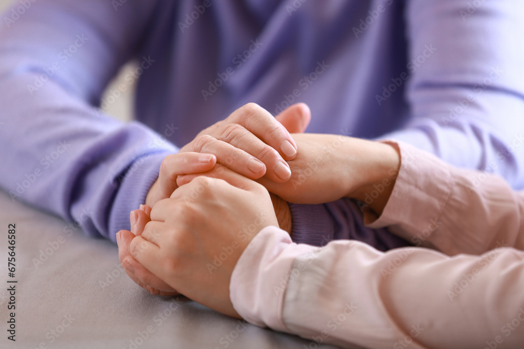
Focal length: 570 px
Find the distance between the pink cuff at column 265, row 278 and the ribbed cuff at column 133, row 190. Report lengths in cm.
23.6 cm.

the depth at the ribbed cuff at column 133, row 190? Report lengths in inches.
25.6 in.

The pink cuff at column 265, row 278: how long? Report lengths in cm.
8.5 cm.

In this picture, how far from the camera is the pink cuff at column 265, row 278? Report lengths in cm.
48.1 cm.

